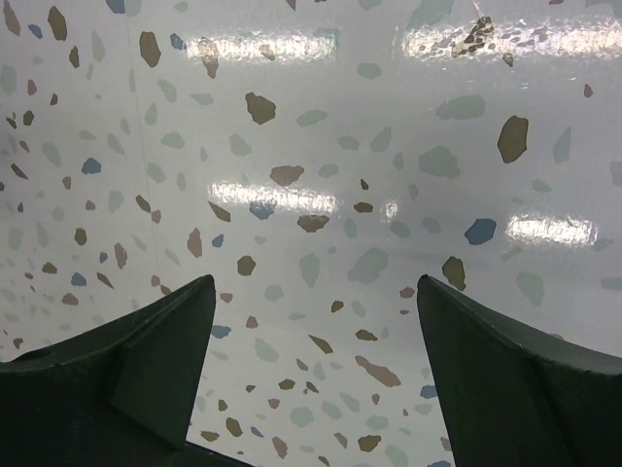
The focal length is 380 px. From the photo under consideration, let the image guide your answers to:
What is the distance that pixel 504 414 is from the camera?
0.266ft

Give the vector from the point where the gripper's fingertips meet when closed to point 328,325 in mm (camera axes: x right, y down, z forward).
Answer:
(8, 36, 90)

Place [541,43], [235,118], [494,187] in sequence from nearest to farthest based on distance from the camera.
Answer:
[541,43]
[494,187]
[235,118]

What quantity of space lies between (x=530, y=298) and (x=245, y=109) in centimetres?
18.0

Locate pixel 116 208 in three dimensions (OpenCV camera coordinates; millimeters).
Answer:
(-144, -22, 269)

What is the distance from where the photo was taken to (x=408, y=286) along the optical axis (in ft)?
0.696

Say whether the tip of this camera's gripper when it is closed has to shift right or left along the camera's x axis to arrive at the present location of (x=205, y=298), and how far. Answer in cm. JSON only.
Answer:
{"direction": "left", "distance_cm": 3.9}

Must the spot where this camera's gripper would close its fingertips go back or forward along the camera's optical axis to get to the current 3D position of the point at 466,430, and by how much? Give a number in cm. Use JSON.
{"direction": "back", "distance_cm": 4.7}

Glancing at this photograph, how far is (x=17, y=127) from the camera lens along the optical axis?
277 mm

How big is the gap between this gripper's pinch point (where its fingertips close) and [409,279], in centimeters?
8.0

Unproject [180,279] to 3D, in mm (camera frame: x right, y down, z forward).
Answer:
(-98, 28, 270)

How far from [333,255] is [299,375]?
0.094 metres

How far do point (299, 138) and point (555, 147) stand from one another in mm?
122

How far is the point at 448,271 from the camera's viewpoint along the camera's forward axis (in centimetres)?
20.2

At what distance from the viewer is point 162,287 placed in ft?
0.914

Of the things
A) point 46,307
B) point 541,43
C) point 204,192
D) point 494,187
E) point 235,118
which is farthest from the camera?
point 46,307

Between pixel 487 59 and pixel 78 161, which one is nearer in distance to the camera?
pixel 487 59

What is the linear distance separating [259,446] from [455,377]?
9.47 inches

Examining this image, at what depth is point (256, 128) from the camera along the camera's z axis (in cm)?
21.3

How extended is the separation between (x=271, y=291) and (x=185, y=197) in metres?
0.082

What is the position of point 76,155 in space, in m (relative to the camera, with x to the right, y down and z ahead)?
(-0.170, -0.059, 0.266)

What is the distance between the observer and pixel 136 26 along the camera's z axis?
0.218 m

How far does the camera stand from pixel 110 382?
0.248 ft

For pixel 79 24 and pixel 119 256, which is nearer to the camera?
pixel 79 24

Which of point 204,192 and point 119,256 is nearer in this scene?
point 204,192

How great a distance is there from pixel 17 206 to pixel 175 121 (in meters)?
0.181

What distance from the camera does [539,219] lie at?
0.178 meters
